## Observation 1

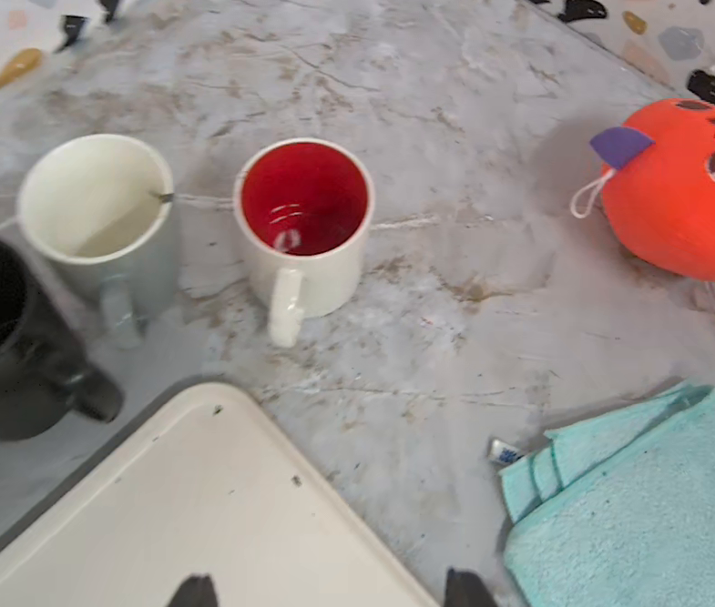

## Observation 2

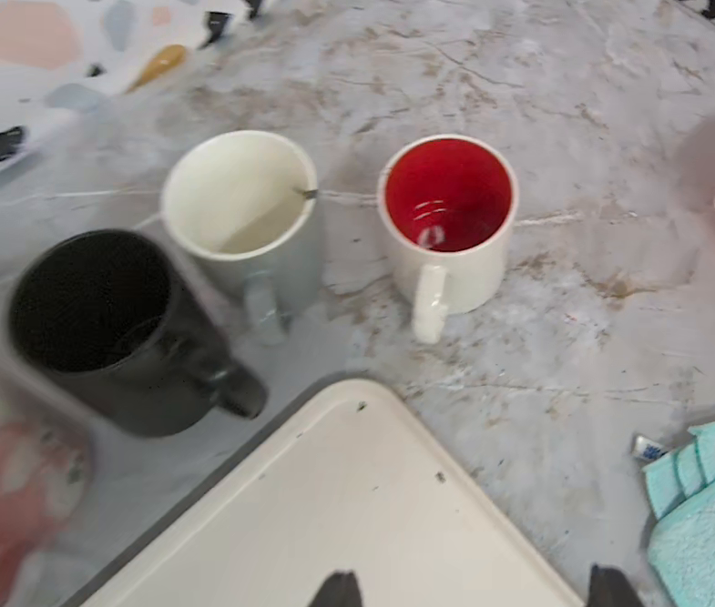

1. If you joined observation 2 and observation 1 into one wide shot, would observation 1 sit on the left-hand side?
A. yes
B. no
B
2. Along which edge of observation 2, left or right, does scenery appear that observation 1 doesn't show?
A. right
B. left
B
